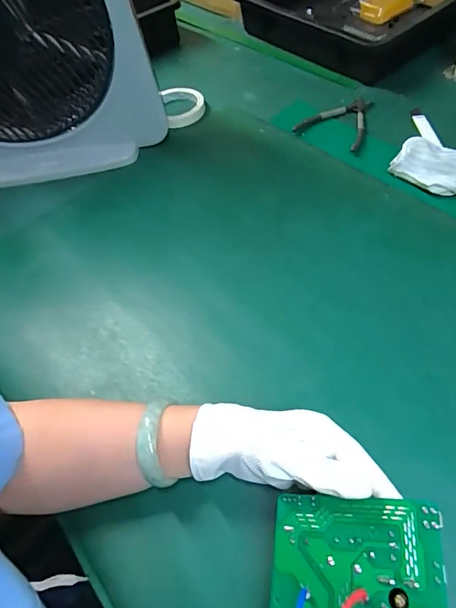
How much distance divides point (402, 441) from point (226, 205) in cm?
39.1

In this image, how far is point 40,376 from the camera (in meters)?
0.462

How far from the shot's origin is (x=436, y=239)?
1.557ft

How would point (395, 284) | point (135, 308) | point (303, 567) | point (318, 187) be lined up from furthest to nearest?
point (318, 187)
point (135, 308)
point (395, 284)
point (303, 567)

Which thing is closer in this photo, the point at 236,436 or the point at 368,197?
the point at 236,436

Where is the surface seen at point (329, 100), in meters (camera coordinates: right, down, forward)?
(0.171, -0.342, 0.671)

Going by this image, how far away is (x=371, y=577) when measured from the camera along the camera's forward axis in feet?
0.842

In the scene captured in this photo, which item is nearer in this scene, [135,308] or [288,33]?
[135,308]

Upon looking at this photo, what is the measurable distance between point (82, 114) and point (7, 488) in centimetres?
48.3

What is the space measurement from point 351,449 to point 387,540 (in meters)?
0.058

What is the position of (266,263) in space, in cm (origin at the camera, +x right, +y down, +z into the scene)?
(5.1, -5.3, 52.8)

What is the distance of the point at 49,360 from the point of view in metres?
0.472

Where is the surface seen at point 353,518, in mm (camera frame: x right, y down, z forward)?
(86, 144, 279)

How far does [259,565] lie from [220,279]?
307mm

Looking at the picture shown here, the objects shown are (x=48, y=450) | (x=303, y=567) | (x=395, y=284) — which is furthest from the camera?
(x=395, y=284)

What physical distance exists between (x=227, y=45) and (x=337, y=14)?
0.886 ft

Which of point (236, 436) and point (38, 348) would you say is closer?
point (236, 436)

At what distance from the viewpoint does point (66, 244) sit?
0.584 metres

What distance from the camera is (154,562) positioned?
0.352 metres

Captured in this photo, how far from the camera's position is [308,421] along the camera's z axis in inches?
12.22

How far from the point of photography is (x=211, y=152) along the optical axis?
66.7cm

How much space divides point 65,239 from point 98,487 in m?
0.350

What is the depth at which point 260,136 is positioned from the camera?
654 millimetres
